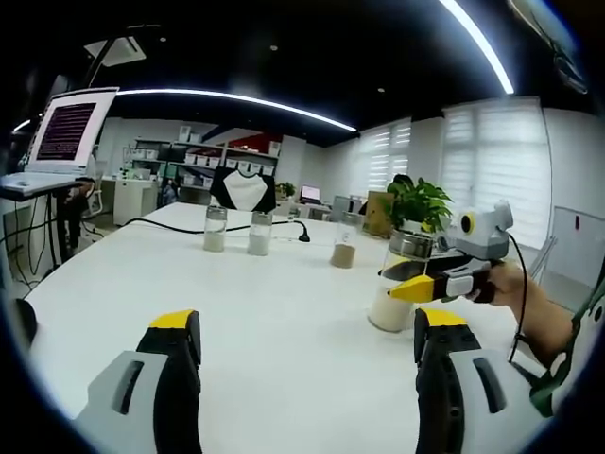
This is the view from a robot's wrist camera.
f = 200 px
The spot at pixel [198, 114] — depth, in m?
That's 3.957 m.
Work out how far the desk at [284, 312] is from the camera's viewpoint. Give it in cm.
Its depth is about 22.2 cm.
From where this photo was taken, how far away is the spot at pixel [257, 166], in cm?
Somewhere near 472.8 cm.
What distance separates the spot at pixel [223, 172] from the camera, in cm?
I'd say 118.4 cm.
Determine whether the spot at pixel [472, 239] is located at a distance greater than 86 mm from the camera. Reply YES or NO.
YES
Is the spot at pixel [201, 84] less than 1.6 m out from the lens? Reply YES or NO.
NO
